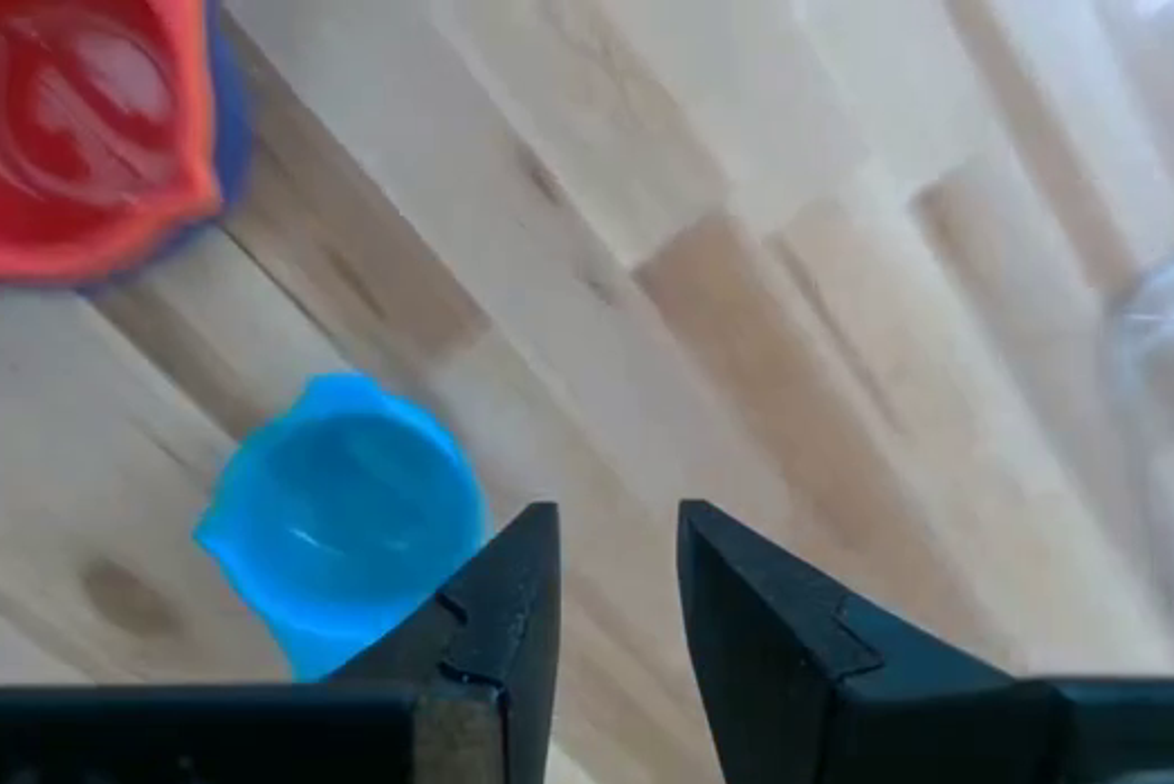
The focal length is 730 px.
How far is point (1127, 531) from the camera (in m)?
0.30
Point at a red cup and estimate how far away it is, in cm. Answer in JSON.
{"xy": [21, 108], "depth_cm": 18.5}
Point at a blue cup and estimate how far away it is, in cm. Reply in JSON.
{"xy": [342, 529], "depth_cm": 23.9}
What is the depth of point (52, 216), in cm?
18.0
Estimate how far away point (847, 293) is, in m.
0.26
